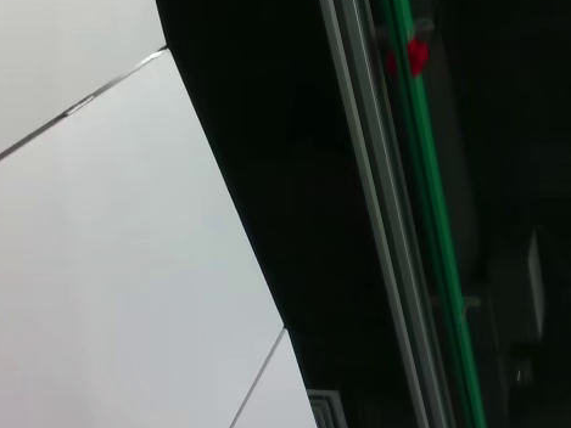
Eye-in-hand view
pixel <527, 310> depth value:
2.14 meters
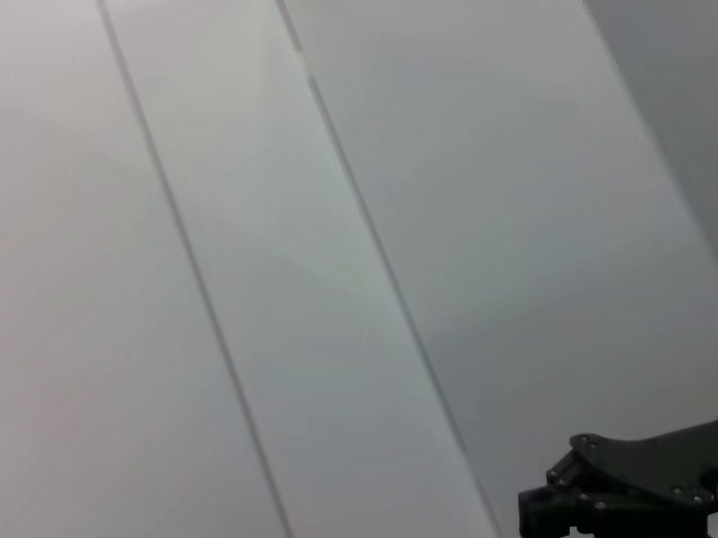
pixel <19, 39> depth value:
0.60 meters
